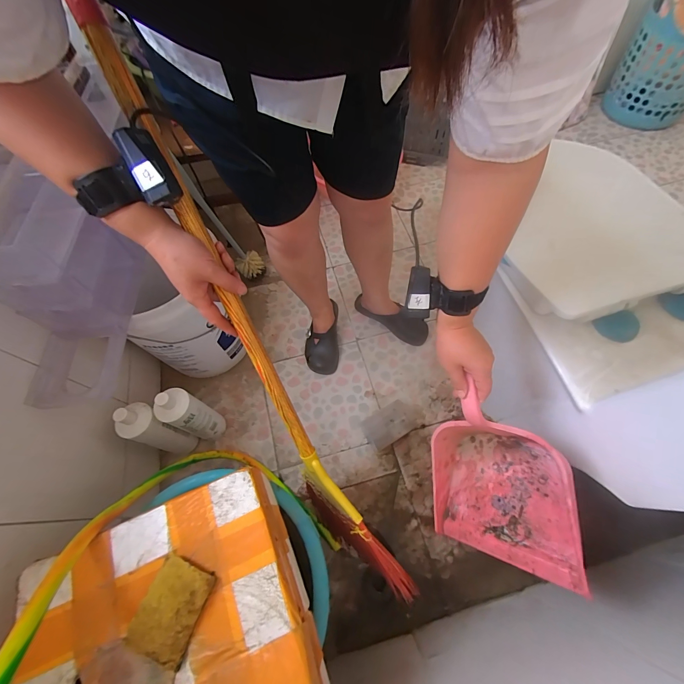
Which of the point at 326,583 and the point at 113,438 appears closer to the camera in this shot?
the point at 326,583

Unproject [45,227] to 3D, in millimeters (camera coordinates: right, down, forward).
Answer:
(-405, -157, 431)

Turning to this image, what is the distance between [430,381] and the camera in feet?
3.011

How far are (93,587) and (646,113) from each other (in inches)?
86.67

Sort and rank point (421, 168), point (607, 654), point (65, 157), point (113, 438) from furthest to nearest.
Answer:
point (421, 168)
point (113, 438)
point (607, 654)
point (65, 157)

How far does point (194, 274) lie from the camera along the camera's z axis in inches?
14.28

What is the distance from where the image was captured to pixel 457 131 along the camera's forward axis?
11.37 inches

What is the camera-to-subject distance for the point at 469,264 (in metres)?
0.372

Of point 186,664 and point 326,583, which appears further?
point 326,583

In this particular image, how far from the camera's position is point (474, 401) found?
47.4 centimetres

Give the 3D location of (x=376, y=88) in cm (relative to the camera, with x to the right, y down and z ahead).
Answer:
(4.5, -33.1, 41.2)

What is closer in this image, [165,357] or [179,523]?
[179,523]

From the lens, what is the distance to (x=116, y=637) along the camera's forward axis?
357 millimetres

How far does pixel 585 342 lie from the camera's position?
20.34 inches

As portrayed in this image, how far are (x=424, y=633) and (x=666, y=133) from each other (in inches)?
79.21

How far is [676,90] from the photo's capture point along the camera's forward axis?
122.8 centimetres

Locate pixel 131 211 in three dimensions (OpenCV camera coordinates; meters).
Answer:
(-0.215, -0.133, 0.321)

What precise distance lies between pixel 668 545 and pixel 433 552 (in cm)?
49.0

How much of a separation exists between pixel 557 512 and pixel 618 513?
1.513 ft

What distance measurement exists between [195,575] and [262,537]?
0.080m

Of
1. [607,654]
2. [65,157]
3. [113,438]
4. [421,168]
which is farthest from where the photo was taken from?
[421,168]

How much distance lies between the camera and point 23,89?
10.54 inches

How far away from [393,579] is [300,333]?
66.4 centimetres
